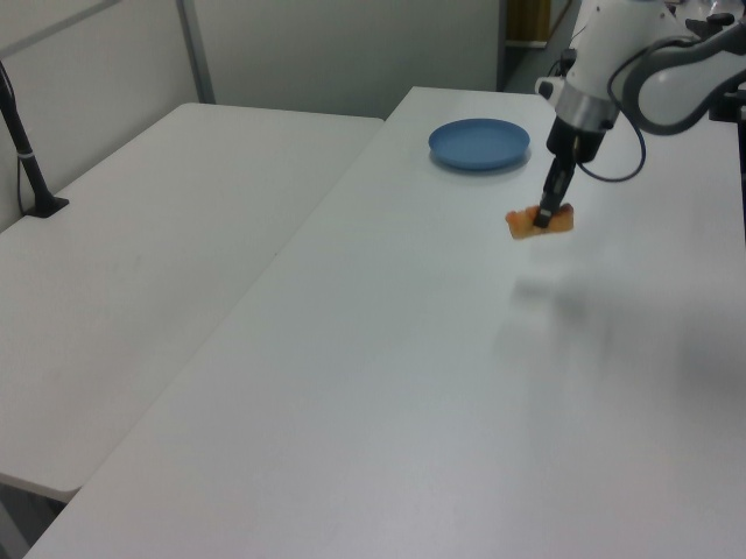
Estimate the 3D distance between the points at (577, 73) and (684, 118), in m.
0.174
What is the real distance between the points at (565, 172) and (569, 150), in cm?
3.5
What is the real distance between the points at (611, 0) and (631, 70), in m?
0.094
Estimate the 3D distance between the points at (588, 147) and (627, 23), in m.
0.177
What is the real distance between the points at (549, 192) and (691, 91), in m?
0.254
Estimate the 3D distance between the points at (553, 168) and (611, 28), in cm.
22.0
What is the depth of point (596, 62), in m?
0.940
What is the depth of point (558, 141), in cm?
102.6
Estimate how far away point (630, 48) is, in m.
0.919
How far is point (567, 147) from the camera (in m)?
1.021
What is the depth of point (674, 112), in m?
0.850
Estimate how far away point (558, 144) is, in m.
1.028
